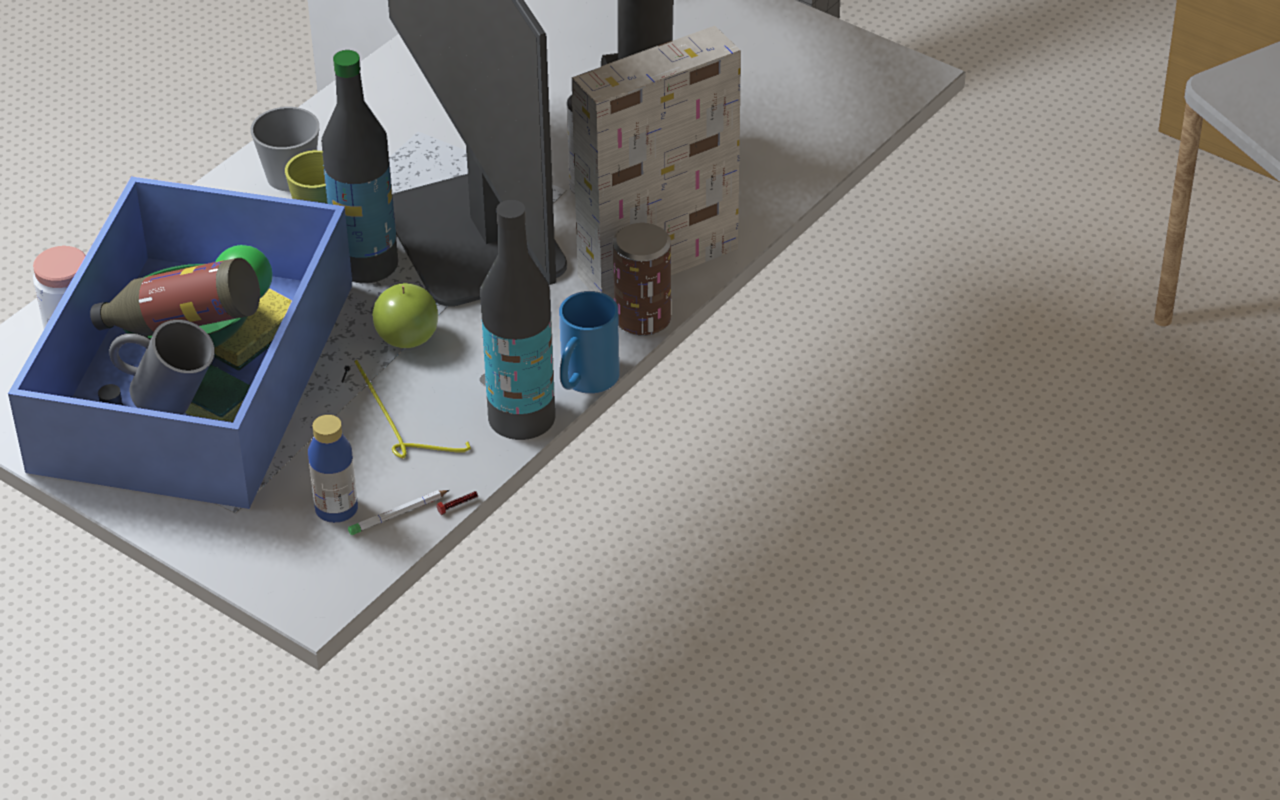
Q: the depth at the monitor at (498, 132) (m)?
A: 3.2 meters.
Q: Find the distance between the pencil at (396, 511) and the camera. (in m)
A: 3.1 meters.
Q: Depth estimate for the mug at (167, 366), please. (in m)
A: 3.1 meters.
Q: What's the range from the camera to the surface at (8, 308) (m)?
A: 4.6 meters.
